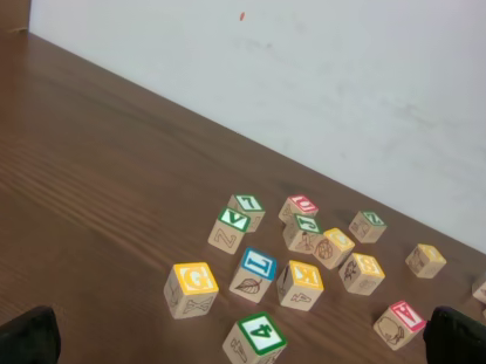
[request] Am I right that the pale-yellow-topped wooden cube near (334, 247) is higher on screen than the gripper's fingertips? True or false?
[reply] true
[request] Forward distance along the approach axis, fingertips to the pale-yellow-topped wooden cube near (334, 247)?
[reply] roughly 10.7 in
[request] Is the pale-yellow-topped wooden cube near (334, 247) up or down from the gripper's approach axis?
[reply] down
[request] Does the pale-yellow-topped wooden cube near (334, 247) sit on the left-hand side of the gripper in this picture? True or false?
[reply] false
